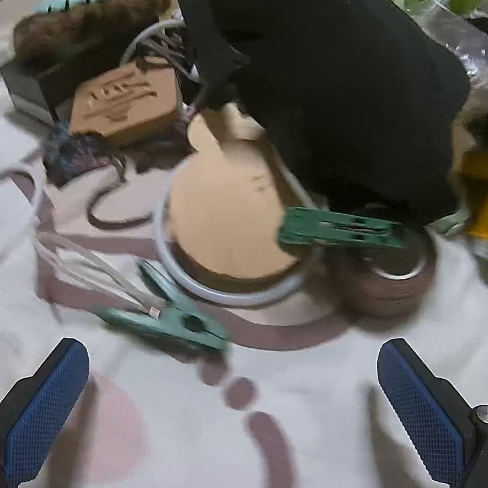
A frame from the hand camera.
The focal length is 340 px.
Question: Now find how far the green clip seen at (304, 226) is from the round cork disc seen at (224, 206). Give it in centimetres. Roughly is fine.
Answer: 4 cm

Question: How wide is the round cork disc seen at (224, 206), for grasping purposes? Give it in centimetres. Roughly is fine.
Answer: 5 cm

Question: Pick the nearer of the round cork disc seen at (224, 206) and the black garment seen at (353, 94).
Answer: The black garment

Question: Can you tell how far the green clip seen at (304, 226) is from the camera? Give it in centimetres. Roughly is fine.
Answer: 12 cm

